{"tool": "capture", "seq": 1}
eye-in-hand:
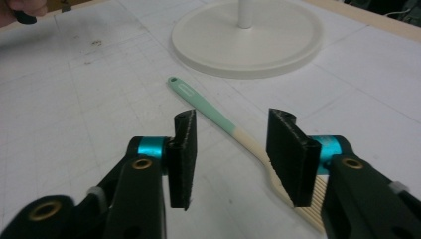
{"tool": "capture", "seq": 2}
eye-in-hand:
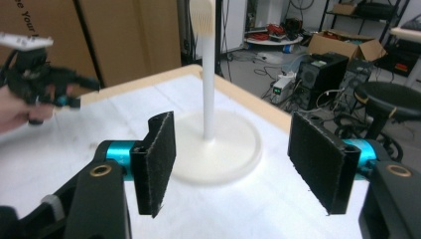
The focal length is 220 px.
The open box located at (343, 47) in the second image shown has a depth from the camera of 85 inches.
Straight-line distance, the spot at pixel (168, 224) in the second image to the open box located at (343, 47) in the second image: 98 inches.
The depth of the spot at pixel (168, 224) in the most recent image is 12 inches.
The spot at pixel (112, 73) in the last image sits 73 inches from the camera.
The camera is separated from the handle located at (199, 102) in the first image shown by 9 inches.
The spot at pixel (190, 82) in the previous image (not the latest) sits 10 inches from the camera.
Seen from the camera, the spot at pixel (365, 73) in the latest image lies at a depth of 56 inches.
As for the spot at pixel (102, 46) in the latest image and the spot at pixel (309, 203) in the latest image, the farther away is the spot at pixel (102, 46) in the latest image.
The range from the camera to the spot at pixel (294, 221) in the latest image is 12 inches.
